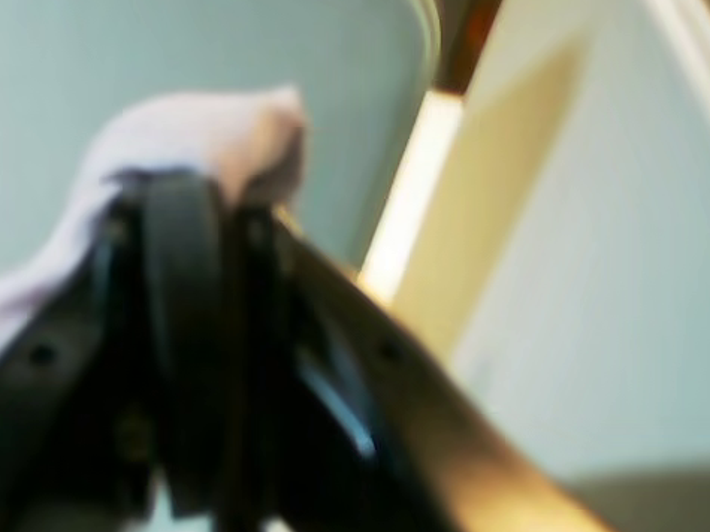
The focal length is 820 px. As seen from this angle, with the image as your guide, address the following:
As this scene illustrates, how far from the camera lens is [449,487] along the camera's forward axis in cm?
6.6

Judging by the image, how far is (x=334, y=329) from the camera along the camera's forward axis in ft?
0.276

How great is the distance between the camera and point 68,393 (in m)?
0.074

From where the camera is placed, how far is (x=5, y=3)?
1.131 ft
